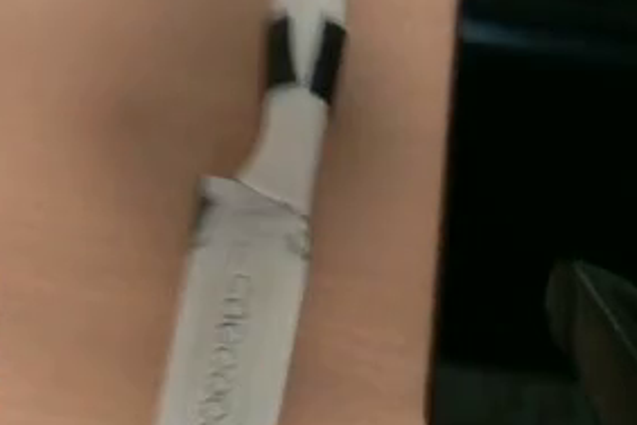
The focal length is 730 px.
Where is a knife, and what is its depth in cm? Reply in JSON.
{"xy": [220, 401], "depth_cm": 25.0}
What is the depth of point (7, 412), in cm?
26.6
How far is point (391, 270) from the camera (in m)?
0.272
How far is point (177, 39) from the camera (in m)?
0.297
